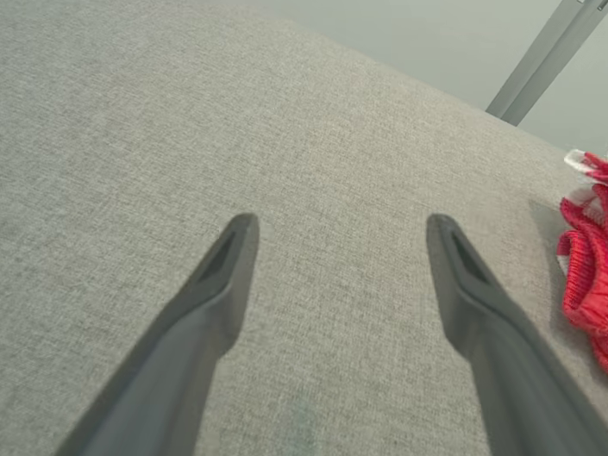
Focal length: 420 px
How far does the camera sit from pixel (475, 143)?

32.6 centimetres

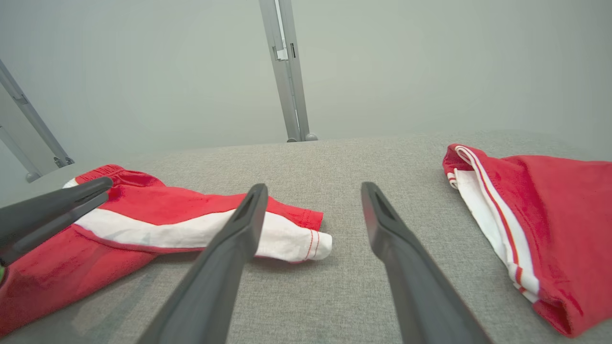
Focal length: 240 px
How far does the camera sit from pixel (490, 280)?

17.8 centimetres

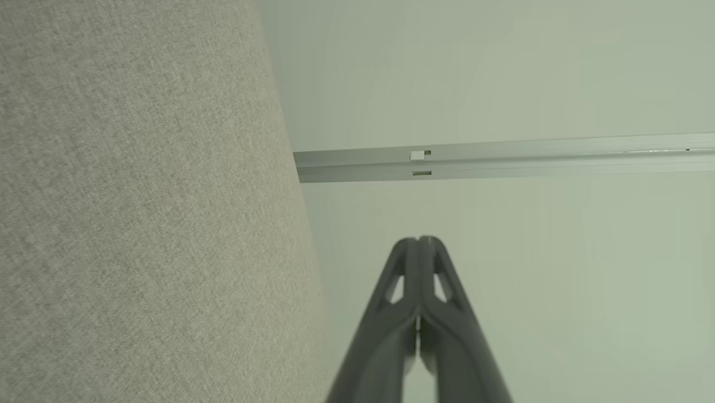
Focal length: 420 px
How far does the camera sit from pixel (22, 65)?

15.7 centimetres

